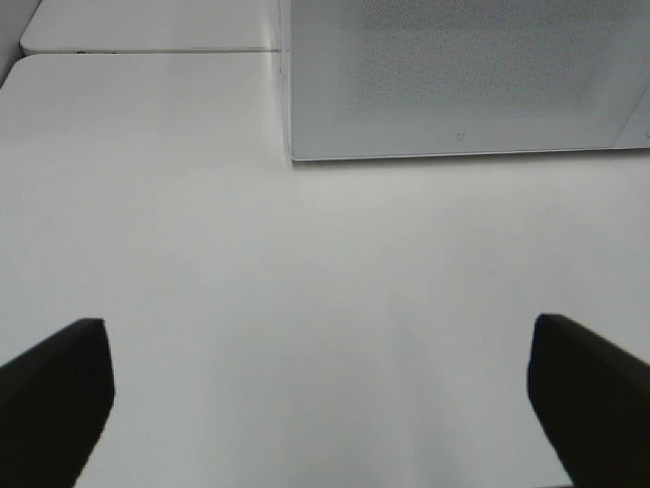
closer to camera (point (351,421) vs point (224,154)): point (351,421)
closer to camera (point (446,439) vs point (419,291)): point (446,439)
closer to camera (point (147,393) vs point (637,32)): point (147,393)
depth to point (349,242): 47 centimetres
